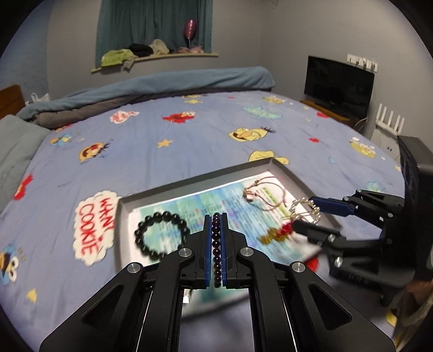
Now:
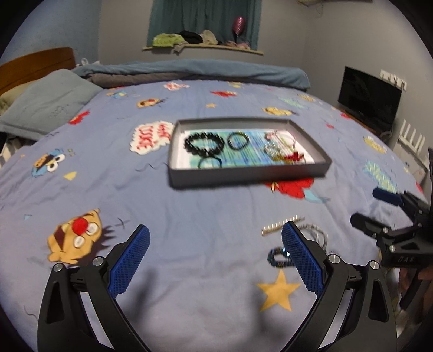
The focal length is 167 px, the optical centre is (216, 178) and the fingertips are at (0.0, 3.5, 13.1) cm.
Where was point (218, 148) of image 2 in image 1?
[182, 239]
